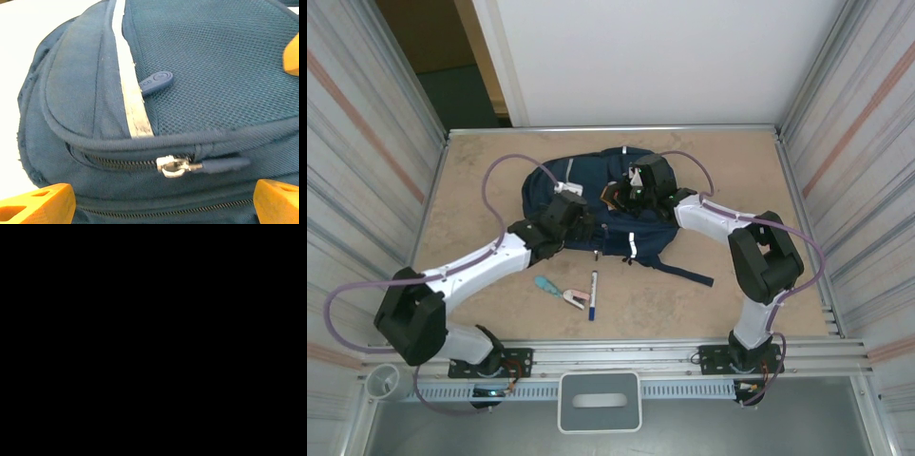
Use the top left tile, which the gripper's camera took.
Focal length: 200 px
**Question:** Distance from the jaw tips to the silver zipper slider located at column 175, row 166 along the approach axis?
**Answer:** Approx. 0.5 centimeters.

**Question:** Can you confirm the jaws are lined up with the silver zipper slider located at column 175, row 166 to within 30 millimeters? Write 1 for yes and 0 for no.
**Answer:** 1

